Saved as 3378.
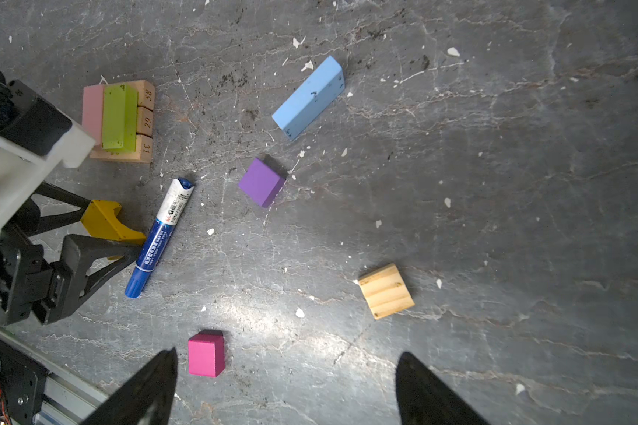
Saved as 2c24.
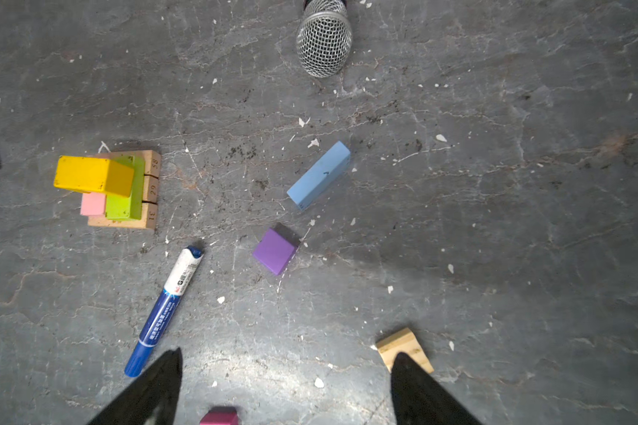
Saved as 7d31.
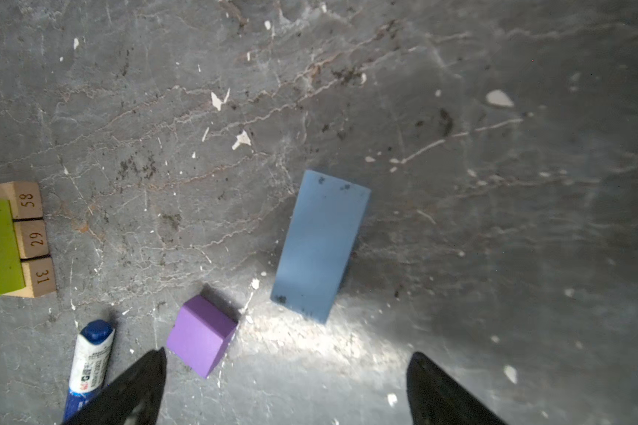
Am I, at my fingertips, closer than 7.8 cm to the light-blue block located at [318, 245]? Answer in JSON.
{"answer": true}
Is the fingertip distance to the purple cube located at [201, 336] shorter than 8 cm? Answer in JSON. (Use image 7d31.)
{"answer": true}
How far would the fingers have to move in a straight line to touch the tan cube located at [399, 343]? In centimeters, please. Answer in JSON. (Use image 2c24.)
{"answer_cm": 13.6}
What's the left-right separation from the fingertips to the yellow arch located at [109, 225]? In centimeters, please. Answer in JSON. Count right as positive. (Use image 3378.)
{"right_cm": -18.0}
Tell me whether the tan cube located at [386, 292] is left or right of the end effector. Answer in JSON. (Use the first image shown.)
{"answer": "right"}
